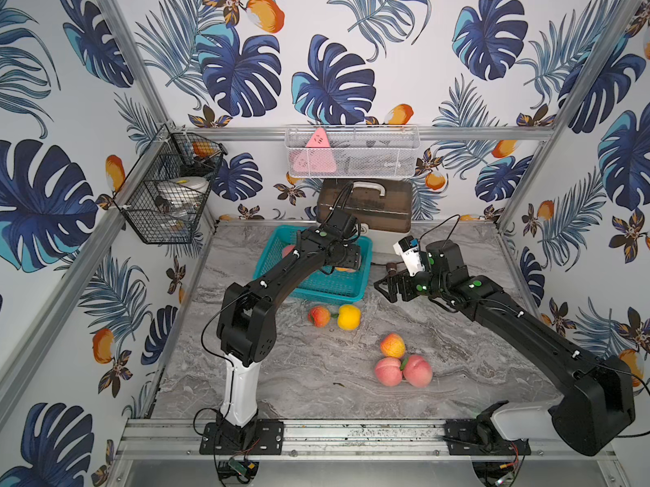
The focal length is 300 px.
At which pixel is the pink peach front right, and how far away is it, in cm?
(417, 371), 80.0 cm
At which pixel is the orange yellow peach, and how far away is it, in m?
(393, 345), 0.855 m
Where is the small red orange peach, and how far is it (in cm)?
(319, 316), 91.1 cm
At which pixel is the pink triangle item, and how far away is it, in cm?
(317, 157), 90.5 cm
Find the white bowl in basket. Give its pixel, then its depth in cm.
(185, 193), 81.6 cm
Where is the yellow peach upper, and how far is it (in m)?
(349, 317), 0.914 m
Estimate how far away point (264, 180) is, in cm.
113.4
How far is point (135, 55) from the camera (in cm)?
77.5
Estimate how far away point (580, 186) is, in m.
0.856
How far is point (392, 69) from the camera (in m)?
0.831
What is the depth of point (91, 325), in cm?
66.8
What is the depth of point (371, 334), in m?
0.941
